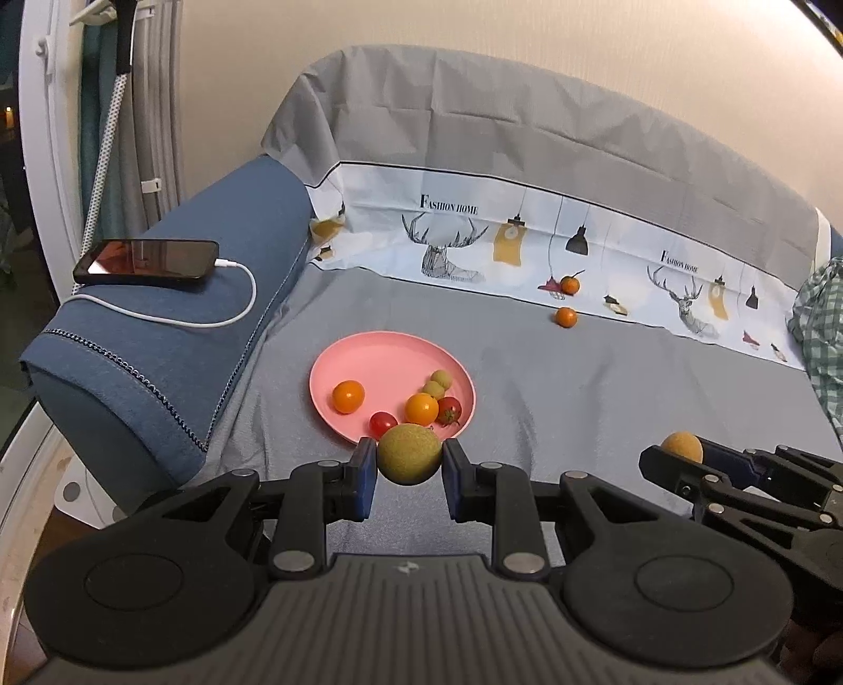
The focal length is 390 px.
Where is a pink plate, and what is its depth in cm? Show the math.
Pixel: (393, 364)
Endpoints: (310, 389), (472, 382)
Size in the image = √((472 - 310)² + (389 - 382)²) = 162 px
Real size ≈ 19.9 cm
Depth = focal length × real size / size in the image = 390 × 19.9 / 162 = 47.9 cm
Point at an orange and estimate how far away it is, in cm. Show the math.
Pixel: (420, 410)
Endpoints: (405, 404), (438, 413)
Size in the image = √((438 - 405)² + (413 - 404)²) = 34 px
Real size ≈ 3.8 cm
Depth = focal length × real size / size in the image = 390 × 3.8 / 34 = 43.6 cm
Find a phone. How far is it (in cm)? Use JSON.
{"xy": [127, 262], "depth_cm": 31.8}
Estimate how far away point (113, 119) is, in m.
0.48
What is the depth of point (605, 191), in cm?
74.7
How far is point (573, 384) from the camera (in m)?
0.55
